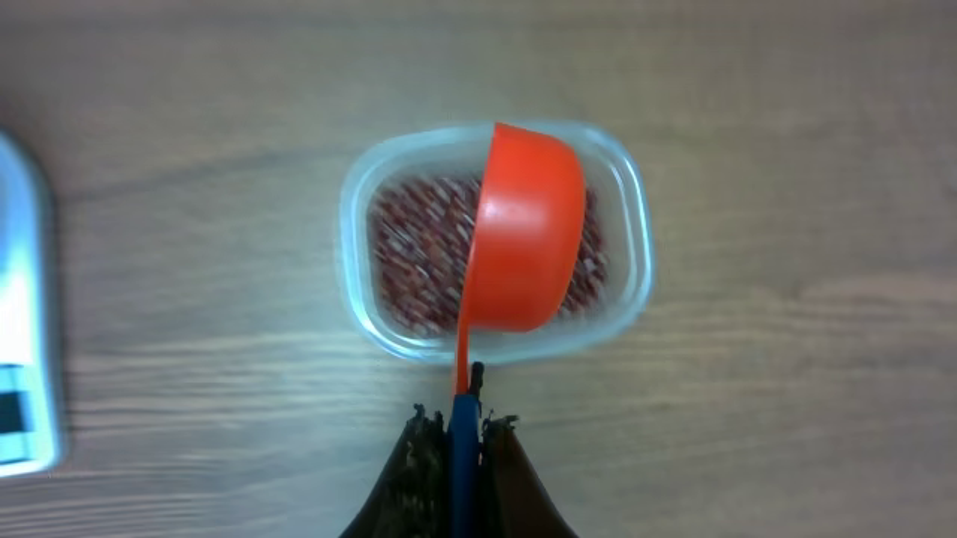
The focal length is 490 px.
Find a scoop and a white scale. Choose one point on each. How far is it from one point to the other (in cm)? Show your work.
Scoop: at (530, 217), depth ≈ 13.1 cm
White scale: at (32, 440), depth ≈ 26.9 cm
Difference across the image ≈ 28.5 cm
Depth difference = 26.9 - 13.1 = 13.8 cm
Straight-line distance = √(difference across the image² + depth difference²) = √(28.5² + 13.8²) = 31.7 cm
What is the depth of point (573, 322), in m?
0.29
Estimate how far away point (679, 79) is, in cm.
34.8
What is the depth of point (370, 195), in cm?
24.7
